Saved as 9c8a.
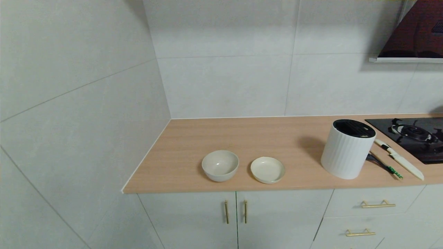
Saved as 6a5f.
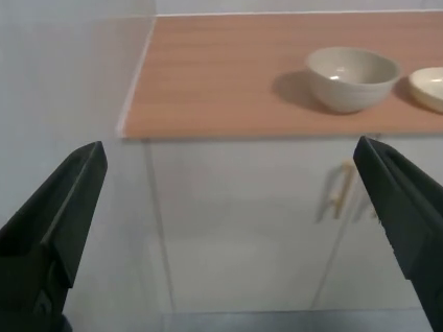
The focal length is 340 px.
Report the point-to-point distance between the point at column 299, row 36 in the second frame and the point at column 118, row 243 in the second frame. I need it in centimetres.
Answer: Roughly 66.9 cm.
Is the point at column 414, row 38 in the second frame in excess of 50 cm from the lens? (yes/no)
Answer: Yes.
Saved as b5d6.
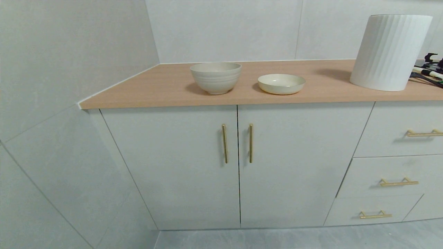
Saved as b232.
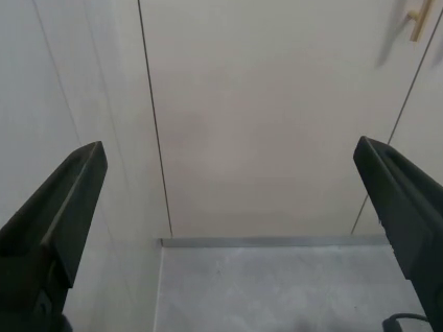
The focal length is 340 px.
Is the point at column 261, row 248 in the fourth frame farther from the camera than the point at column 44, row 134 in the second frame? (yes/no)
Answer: Yes.
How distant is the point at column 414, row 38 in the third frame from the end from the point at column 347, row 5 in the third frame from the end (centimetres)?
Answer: Roughly 20.6 cm.
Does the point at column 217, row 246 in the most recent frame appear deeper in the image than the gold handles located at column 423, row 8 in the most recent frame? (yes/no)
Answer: Yes.
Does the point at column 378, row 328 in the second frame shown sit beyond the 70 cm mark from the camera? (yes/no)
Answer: Yes.
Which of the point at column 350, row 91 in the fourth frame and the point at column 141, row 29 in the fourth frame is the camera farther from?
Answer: The point at column 350, row 91 in the fourth frame.
